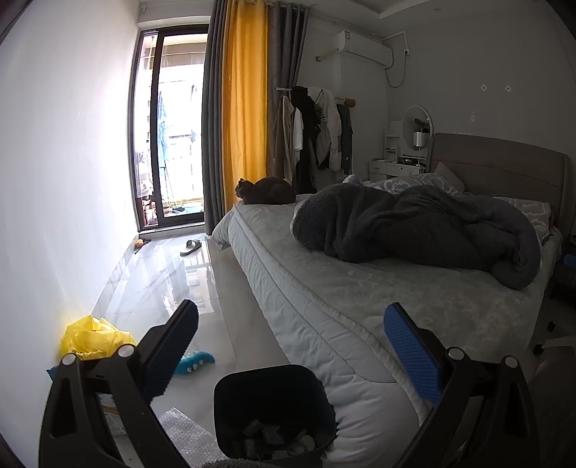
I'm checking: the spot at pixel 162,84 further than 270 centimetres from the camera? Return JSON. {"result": false}
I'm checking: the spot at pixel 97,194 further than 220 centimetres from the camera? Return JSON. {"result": false}
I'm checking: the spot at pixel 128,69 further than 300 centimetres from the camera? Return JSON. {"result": false}
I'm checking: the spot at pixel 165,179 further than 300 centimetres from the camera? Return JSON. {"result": false}
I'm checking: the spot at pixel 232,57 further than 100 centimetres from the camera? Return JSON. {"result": true}
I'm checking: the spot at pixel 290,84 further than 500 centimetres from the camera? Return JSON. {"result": false}
